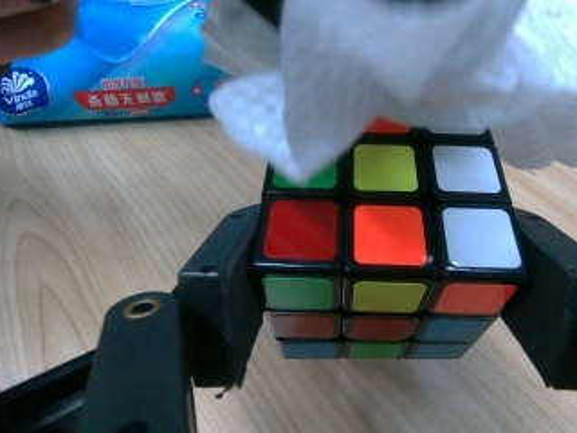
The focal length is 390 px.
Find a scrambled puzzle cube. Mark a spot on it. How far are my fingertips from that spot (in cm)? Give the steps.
Where the fingertips would meet: at (371, 239), depth: about 11.2 cm
Scrambled puzzle cube: at (390, 237), depth: about 8.1 cm
Ahead = object depth - fingertip depth = 8.1 - 11.2 = -3.1 cm
Right of the fingertips: about 0.1 cm
Down from the fingertips: about -0.2 cm
Distance = sqrt(ahead^2 + right^2 + down^2) = sqrt((-3.1)^2 + 0.1^2 + (-0.2)^2) = 3.1 cm
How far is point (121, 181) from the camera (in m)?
0.237
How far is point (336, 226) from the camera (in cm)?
8.2
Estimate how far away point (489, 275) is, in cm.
7.8
